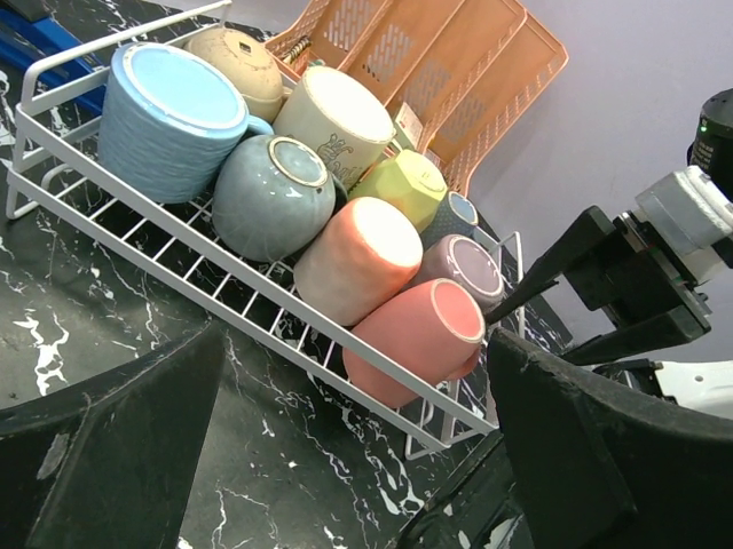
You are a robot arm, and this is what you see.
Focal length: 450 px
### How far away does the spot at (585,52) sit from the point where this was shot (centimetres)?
71.2 centimetres

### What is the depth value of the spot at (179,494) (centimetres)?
11.4 centimetres

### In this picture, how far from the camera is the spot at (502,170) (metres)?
0.835 metres

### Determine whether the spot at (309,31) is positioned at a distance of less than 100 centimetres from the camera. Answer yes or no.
yes

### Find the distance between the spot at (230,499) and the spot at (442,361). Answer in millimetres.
182 millimetres

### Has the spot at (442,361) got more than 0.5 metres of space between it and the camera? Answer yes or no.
no

